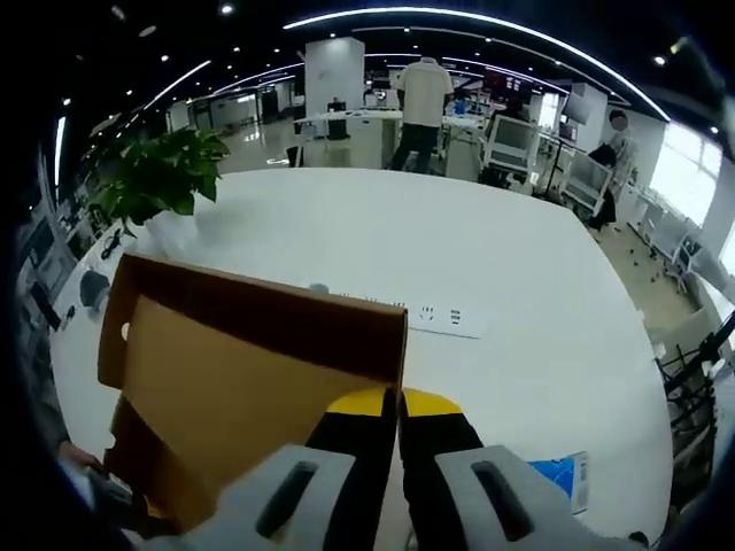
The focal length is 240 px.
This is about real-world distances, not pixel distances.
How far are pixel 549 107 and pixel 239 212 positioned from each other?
6.196 m

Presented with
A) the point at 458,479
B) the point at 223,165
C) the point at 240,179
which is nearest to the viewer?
the point at 458,479

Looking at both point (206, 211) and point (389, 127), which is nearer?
point (206, 211)

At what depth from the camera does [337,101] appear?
405.8 cm

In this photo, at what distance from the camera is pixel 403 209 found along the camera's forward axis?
1.862 ft

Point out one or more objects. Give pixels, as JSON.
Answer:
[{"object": "raised lid", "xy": [253, 356]}]

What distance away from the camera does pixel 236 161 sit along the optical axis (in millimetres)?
3635

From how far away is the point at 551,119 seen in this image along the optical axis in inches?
139.23

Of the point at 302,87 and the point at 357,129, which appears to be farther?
the point at 302,87

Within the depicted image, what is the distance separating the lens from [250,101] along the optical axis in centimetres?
398.2

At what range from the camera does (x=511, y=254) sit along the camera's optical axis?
0.456 m

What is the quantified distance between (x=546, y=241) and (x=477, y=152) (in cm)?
235.0

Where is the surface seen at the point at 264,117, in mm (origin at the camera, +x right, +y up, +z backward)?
(-2994, 3999, -4359)

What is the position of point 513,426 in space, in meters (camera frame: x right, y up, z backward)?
(0.150, -0.172, -0.218)

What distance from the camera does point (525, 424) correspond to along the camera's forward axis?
0.715 feet

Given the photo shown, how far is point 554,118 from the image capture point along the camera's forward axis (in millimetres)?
3506

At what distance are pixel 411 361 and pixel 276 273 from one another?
27.4cm

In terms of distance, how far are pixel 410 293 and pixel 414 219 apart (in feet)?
0.743
